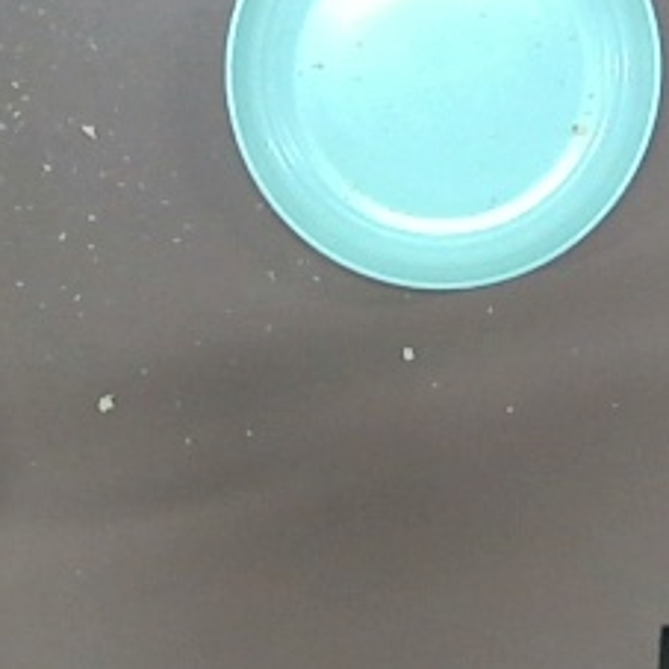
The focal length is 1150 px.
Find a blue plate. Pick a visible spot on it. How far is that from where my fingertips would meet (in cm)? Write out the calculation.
Where the fingertips would meet: pixel (326, 651), depth ≈ 16.4 cm
Blue plate: pixel (443, 66), depth ≈ 53.7 cm
Ahead = object depth - fingertip depth = 53.7 - 16.4 = 37.3 cm
Right of the fingertips ≈ 3.2 cm
Down from the fingertips ≈ -13.4 cm
Total distance = √(ahead² + right² + down²) = √(37.3² + 3.2² + (-13.4)²) = 39.8 cm
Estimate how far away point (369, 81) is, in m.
0.537
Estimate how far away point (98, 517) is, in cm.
57.2
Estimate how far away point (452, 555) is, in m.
0.578
